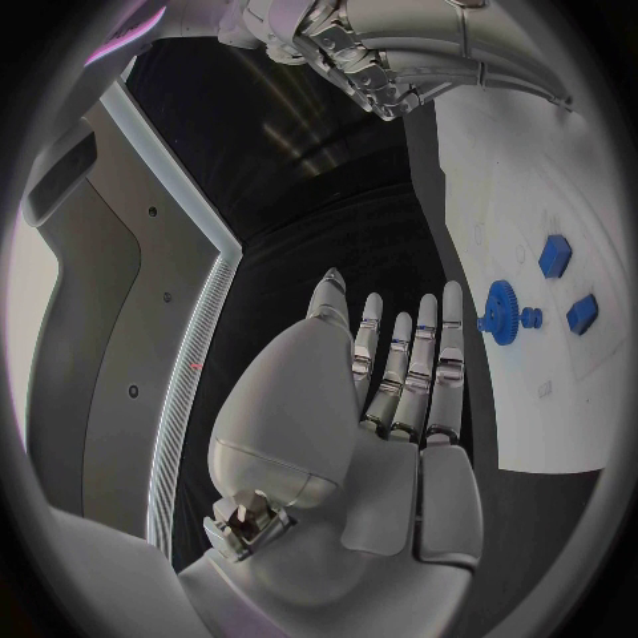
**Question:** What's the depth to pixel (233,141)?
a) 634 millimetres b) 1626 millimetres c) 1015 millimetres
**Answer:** c

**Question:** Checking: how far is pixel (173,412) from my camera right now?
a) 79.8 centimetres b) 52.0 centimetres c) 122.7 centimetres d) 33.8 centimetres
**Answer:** c

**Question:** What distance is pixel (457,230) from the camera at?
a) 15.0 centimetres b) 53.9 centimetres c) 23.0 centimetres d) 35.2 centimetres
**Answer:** c

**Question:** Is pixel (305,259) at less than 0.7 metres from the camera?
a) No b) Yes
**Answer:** a

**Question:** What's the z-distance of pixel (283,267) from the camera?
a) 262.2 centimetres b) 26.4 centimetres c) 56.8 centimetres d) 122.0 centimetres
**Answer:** d

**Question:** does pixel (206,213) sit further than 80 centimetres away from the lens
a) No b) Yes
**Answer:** b

